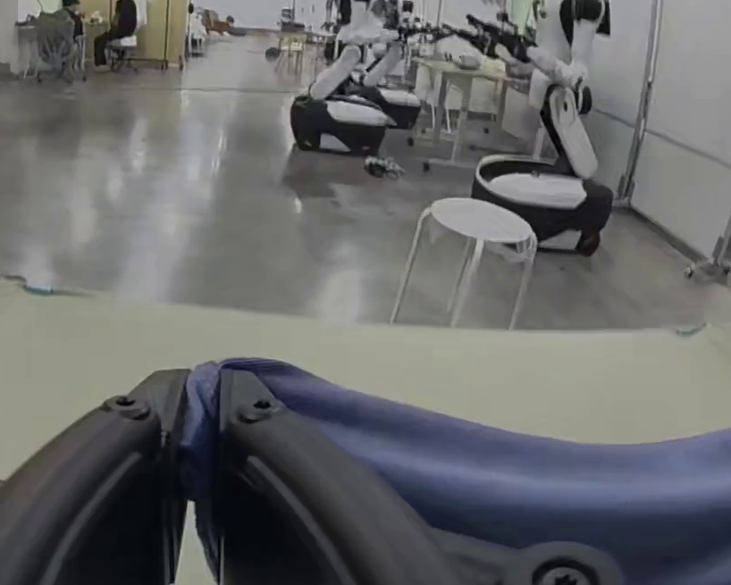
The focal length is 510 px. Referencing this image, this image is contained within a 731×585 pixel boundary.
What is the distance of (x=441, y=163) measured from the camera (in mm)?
3820

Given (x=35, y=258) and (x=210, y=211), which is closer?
(x=35, y=258)

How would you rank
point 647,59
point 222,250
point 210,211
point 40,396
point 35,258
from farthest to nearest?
point 647,59
point 210,211
point 222,250
point 35,258
point 40,396

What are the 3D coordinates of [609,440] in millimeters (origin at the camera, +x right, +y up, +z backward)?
(363, -228, -699)

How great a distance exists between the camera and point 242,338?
2.536 feet

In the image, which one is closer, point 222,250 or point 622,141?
point 222,250

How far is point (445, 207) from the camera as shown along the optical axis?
154.0 centimetres

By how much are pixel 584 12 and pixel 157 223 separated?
7.277 feet

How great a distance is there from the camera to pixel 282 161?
11.130 feet

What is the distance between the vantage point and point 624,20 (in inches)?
120.79

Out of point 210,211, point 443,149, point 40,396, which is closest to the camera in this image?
point 40,396

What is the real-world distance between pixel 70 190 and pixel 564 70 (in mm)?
2558

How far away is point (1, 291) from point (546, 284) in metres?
2.07

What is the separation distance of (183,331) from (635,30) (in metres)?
3.59

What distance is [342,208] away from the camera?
2762 mm

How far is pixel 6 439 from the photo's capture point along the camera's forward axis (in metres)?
0.48

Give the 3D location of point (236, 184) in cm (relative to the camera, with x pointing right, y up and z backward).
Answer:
(-75.3, 63.1, -287.5)

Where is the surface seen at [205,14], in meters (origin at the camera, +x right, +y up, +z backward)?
(-2.202, 4.051, -6.364)

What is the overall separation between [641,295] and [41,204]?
2.92 meters

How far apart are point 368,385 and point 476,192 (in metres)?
2.10

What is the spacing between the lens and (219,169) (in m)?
3.08

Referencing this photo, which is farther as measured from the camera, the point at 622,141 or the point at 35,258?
the point at 622,141

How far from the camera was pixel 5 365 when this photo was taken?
1.883ft
